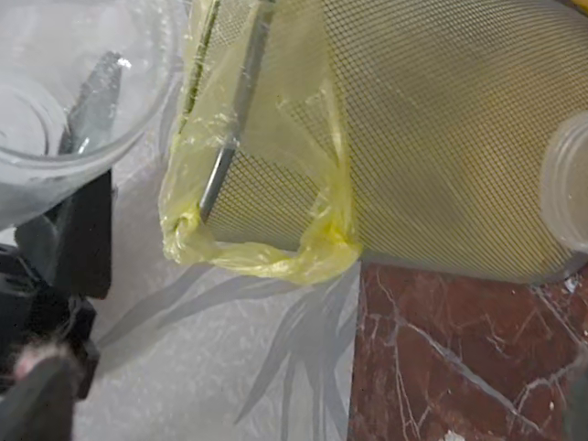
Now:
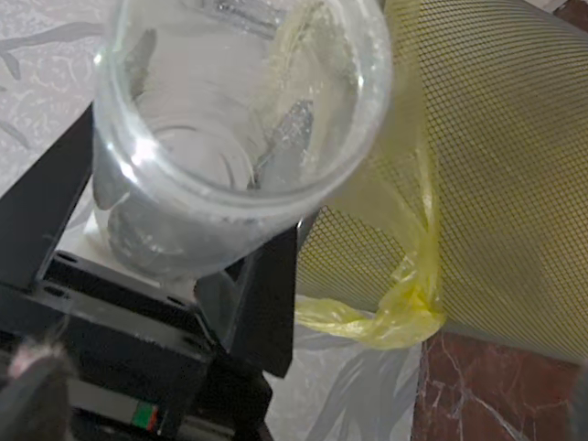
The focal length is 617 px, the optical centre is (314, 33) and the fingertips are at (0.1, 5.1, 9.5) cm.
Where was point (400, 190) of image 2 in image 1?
[311, 131]
